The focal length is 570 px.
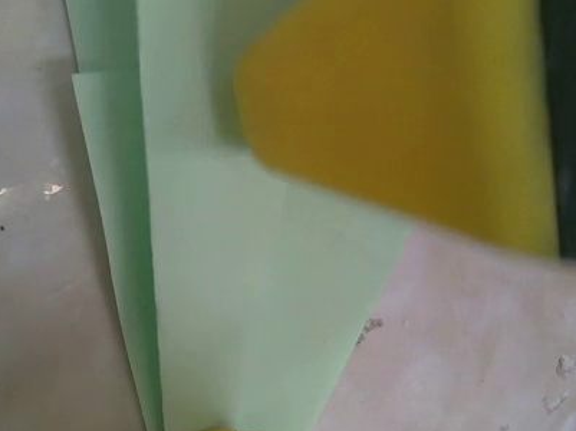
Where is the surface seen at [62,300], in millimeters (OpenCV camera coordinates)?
(-32, 12, 77)

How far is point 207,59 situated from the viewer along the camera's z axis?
0.090m

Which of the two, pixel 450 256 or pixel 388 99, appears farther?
pixel 450 256

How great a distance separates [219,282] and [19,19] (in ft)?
0.158

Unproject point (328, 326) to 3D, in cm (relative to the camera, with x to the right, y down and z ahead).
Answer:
(0.7, 2.1, 10.7)

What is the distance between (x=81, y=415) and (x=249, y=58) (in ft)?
0.182

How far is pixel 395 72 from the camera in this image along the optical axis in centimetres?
5.7

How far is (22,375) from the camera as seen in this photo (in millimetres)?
73

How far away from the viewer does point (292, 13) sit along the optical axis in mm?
66

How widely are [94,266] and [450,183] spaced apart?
5.1 centimetres

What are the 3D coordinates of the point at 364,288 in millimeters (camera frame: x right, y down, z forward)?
(15, 14, 113)

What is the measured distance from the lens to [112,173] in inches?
3.23

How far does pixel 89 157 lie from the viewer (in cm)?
8.0

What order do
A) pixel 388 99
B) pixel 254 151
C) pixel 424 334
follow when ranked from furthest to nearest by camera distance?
pixel 424 334 > pixel 254 151 > pixel 388 99

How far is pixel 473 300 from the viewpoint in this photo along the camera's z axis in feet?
0.446

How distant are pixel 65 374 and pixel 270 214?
42 mm

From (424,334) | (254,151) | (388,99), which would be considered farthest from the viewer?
(424,334)

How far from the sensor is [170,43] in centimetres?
8.7

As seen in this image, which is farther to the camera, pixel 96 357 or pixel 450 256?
pixel 450 256

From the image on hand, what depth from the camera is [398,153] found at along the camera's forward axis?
5.9 centimetres

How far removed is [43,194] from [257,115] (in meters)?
0.032

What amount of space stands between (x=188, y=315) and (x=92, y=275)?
0.055 feet

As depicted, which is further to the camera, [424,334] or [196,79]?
[424,334]
